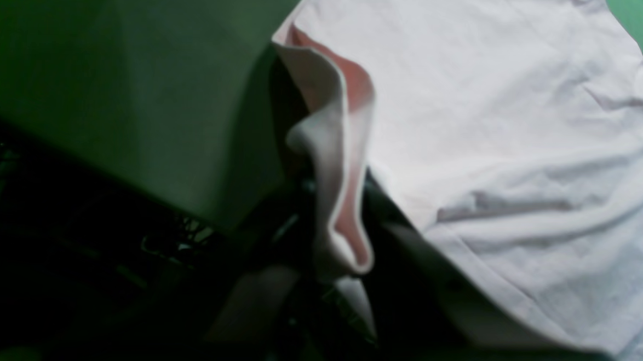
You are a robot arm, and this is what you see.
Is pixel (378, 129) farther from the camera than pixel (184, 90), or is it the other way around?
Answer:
Farther: pixel (378, 129)
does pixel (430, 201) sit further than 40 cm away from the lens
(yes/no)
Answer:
No.
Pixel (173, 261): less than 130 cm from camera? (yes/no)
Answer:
Yes.
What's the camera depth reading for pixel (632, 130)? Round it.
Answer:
About 36 cm.
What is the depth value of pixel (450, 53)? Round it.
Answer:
The depth is 27 cm.
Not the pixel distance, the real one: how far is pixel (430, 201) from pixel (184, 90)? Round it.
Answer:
About 20 cm apart.
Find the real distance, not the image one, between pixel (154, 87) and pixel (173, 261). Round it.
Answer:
The distance is about 75 cm.
